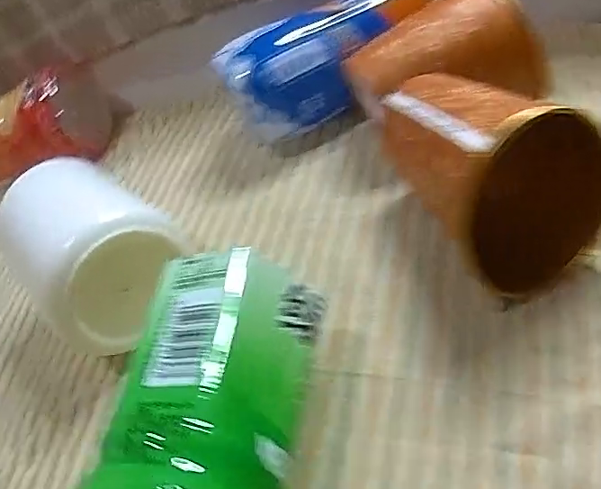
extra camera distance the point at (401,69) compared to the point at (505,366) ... 3 inches
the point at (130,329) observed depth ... 10 inches
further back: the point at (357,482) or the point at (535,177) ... The point at (535,177)
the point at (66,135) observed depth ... 16 inches
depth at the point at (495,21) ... 11 inches
